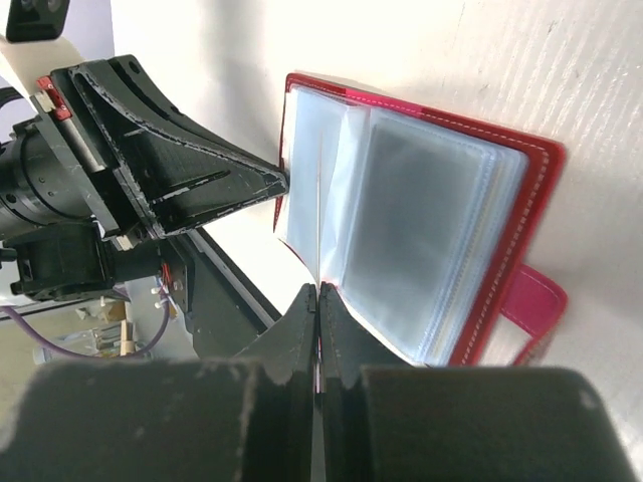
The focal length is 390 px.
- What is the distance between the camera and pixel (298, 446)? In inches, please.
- 2.3 in
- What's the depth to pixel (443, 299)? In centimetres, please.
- 16.6 cm
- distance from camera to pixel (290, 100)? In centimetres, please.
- 22.3 cm
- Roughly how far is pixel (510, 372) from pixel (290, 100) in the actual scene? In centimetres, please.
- 21.4 cm
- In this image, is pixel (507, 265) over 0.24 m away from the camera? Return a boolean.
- false
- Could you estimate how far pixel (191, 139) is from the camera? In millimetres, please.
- 219 mm
